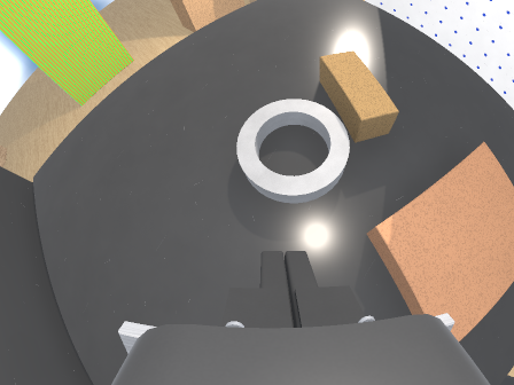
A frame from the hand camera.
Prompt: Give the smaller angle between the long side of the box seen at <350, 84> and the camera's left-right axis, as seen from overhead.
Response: 75°

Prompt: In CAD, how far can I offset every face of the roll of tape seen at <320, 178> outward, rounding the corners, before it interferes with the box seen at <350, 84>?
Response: 0.5 inches

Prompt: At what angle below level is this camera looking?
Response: 67°

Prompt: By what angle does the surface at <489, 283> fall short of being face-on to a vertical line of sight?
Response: 0°

